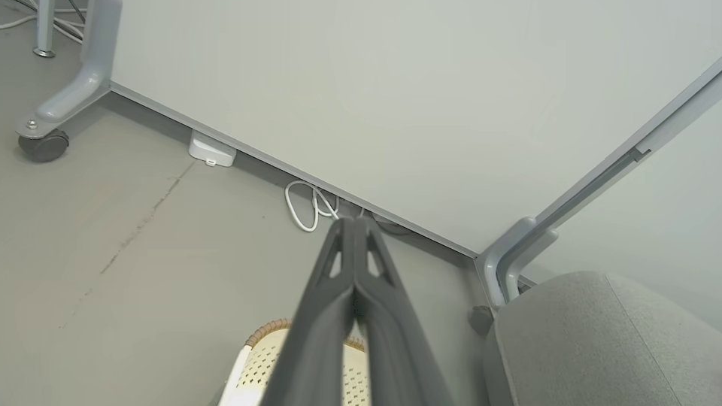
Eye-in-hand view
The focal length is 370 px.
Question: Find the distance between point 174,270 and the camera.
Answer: 579 mm

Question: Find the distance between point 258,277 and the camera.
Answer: 653 mm

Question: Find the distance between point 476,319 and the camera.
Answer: 866 mm

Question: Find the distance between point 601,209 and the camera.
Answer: 850 mm

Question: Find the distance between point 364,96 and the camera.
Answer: 692 mm

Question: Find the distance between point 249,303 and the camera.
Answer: 608 mm

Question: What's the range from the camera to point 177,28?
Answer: 624 mm

